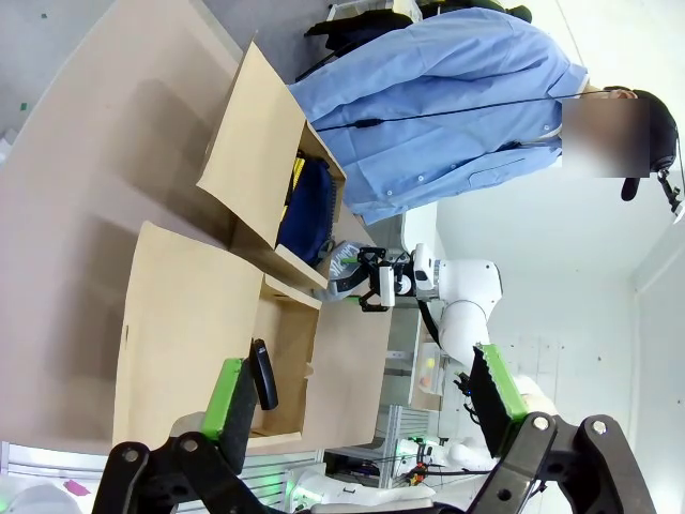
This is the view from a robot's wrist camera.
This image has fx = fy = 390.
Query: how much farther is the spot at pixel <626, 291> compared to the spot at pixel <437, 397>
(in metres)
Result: My estimate is 0.57 meters.
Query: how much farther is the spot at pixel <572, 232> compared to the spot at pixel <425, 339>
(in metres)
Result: My estimate is 0.75 meters.
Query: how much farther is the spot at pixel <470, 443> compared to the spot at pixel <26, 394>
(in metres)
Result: My estimate is 1.62 meters.
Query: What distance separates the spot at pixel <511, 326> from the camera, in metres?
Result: Roughly 3.28 meters from the viewpoint.
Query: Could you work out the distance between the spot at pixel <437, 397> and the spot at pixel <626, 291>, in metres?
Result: 2.23 meters
